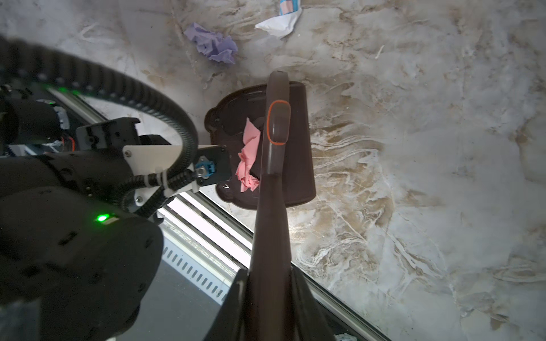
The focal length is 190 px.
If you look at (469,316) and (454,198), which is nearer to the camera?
(454,198)

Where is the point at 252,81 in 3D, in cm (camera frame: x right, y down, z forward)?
(-2.4, -12.1, 28.4)

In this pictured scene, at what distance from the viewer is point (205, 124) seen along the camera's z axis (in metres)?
0.269

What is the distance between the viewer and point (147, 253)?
0.362ft

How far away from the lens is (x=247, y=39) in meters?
0.277

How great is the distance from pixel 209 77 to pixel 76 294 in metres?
0.279

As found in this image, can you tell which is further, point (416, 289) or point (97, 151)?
point (416, 289)

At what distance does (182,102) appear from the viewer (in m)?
0.301

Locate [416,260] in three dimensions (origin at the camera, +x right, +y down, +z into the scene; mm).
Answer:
(226, 132, 294)

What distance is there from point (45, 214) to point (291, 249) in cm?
28.7

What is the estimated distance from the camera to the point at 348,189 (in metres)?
0.290

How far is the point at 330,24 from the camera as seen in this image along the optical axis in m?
0.261

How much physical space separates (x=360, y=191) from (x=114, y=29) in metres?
0.443

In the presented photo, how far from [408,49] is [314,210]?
0.242m

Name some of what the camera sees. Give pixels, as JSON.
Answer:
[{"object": "dustpan", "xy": [297, 141]}, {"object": "brush", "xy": [272, 206]}]

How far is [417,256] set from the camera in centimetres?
29.3

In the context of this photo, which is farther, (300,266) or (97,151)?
(300,266)

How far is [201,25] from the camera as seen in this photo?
28.1 cm
